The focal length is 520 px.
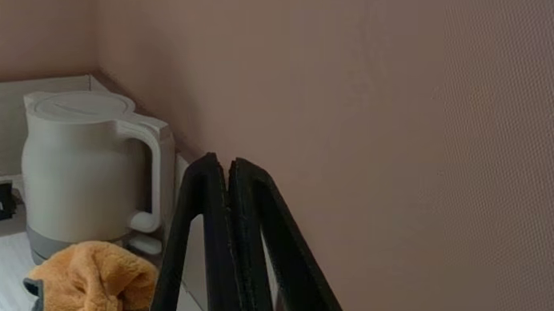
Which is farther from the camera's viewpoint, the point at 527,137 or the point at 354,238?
the point at 354,238

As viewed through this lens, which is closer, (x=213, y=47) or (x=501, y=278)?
(x=501, y=278)

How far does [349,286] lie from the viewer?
1.216 ft

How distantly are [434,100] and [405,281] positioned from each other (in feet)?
0.36

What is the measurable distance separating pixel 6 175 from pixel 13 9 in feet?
0.82

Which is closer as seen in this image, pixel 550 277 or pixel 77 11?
pixel 550 277

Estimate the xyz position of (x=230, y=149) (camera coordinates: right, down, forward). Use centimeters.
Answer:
(-4.4, -0.5, 47.7)

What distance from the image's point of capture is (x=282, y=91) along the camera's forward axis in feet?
1.32

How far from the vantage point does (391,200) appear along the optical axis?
0.33 m

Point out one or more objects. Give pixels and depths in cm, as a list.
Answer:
- orange-yellow fluffy cloth (90, 304): 43.7 cm

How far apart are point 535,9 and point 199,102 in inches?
12.79

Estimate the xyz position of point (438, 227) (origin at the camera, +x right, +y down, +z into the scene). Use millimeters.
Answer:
(88, 41, 304)

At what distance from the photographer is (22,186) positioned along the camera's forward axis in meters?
0.72

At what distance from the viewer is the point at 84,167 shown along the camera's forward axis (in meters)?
0.51

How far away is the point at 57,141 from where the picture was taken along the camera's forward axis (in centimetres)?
50.0

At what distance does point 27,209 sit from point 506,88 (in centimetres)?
49.2

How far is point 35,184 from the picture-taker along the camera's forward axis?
528mm

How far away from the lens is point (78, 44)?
30.08 inches
